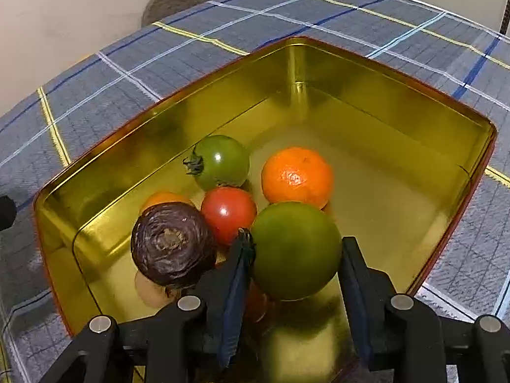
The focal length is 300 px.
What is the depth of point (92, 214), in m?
0.175
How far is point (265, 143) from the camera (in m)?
0.220
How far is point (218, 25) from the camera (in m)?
0.390
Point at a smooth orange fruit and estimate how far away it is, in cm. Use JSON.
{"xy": [296, 173], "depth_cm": 15.9}
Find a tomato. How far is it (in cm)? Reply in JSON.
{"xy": [217, 160], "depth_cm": 16.8}
